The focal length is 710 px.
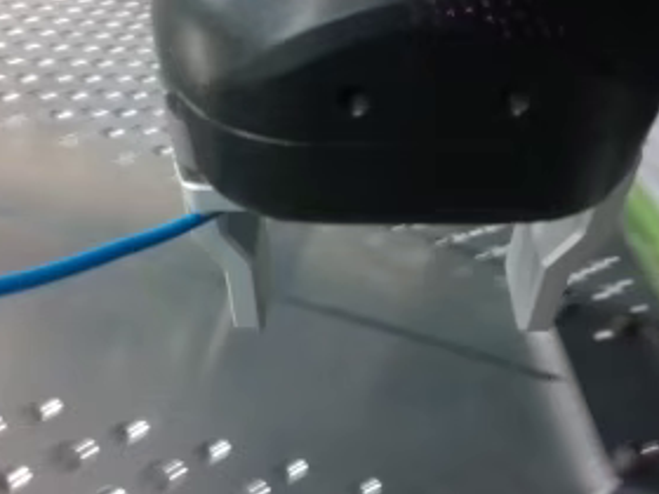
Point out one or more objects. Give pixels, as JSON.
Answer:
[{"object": "blue cable", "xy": [10, 281]}]

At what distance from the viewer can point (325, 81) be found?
0.253 ft

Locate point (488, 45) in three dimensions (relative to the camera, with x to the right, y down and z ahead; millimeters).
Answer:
(16, -21, 74)

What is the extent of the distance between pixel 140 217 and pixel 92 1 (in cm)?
19.7

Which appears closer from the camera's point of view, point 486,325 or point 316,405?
point 316,405

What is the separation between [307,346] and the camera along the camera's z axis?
0.707 ft

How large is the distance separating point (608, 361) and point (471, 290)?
0.186ft

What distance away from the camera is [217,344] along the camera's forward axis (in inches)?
7.95

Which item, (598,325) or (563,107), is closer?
(563,107)

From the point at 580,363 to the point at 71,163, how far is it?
7.63 inches

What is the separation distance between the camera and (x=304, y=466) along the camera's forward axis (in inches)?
6.97

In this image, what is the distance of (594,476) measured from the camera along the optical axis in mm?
215

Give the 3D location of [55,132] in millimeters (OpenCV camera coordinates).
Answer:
(-99, -41, 263)

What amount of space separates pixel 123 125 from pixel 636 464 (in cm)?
22.2

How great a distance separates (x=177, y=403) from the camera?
17.9 cm

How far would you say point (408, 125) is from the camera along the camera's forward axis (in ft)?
0.266

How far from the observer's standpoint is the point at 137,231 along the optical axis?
232 mm

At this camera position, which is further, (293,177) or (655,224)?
(655,224)
